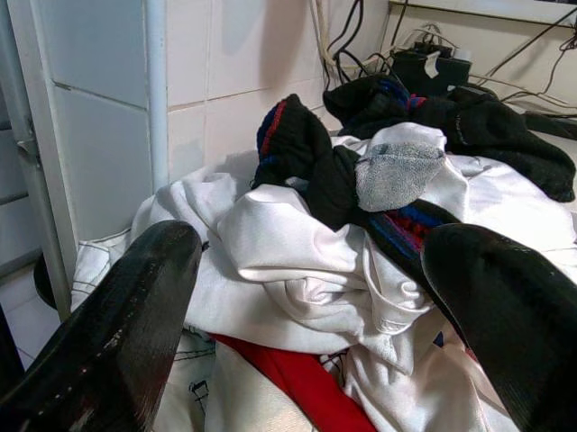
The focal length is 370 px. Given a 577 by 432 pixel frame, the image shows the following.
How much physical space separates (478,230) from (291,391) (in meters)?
0.128

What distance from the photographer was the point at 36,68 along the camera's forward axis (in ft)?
1.095

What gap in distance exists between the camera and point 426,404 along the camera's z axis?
0.535 ft

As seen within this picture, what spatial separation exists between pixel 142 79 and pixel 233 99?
0.406ft

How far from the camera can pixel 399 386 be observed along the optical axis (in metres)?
0.165

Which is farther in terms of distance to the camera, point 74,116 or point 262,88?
point 262,88

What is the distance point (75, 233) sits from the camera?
40.9cm

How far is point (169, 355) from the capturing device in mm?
80

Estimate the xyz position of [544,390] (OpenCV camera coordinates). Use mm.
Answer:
(45, 31, 63)

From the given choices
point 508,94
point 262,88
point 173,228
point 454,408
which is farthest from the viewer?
point 508,94

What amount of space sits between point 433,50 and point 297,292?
0.741 metres

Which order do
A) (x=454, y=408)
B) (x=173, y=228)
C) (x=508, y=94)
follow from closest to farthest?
1. (x=173, y=228)
2. (x=454, y=408)
3. (x=508, y=94)

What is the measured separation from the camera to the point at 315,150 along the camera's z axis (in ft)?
0.680

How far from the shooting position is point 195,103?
349 mm

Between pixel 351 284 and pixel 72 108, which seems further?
pixel 72 108

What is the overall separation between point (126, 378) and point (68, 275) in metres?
0.457

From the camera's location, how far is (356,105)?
10.85 inches

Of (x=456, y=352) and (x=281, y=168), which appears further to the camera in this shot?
(x=281, y=168)

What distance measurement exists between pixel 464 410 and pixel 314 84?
19.97 inches

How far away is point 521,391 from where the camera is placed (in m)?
0.069

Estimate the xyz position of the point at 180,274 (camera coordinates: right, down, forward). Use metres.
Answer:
(-0.025, 0.015, 0.087)

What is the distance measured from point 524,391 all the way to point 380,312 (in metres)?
0.097

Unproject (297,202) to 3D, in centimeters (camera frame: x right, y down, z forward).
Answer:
(0.5, -0.5, 19.3)
